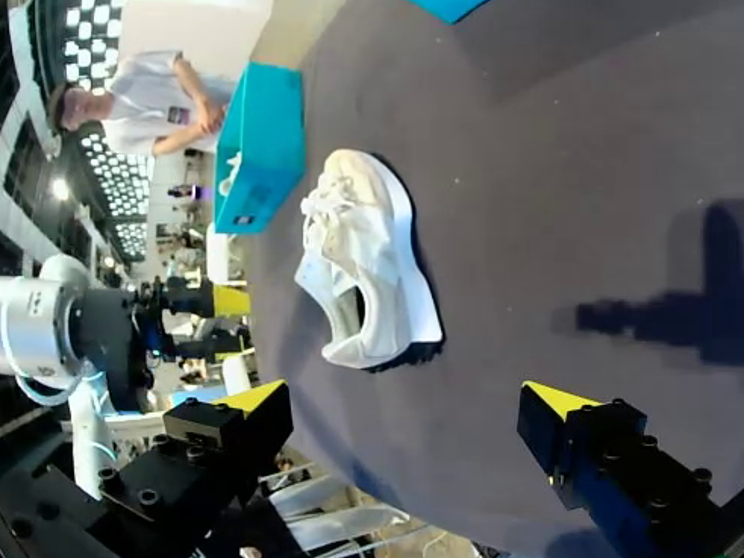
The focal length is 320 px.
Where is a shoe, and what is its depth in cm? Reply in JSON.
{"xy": [372, 264], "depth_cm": 31.6}
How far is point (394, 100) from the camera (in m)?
0.388
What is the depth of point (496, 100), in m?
0.275
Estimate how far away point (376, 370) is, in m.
0.444
